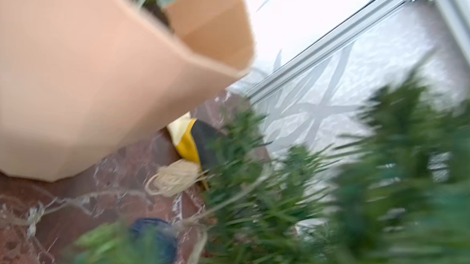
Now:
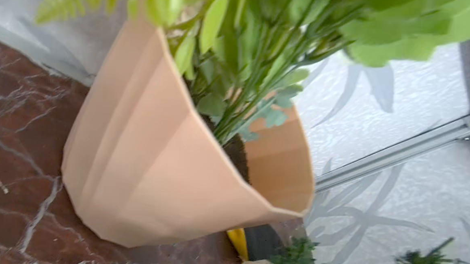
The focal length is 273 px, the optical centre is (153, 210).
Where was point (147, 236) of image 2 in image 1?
[57, 155]
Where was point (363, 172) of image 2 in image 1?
[313, 62]
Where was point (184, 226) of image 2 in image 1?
[90, 123]
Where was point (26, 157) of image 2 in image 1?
out of view
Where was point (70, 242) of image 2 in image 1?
out of view
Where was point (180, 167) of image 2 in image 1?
[33, 7]
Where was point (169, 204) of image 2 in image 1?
[52, 89]
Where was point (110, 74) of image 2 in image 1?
out of view
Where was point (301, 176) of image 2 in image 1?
[239, 39]
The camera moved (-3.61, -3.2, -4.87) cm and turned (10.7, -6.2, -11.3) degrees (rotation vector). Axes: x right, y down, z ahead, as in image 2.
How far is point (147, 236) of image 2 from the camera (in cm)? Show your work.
In image 1: (57, 155)
Lens distortion: small
With the camera's turn undone = (57, 155) rotated by (-10.7, 6.2, 11.3) degrees = (98, 193)
Parallax in x = 98 - 147 = -49 px
Pixels from centre = 98 - 153 = -55 px
Depth = (focal length · move right - pixels from centre · move ahead) / parallax = (273 · (-3.61) - (-55) · (-4.87)) / (-49) = (-985.53 - 267.85) / (-49) = -1253.38 / (-49) = 25.6 cm
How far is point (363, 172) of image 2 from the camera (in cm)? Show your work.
In image 1: (313, 62)
Lens distortion: small, but non-square pixels can throw off triangulation
Depth ≈ 69.2 cm
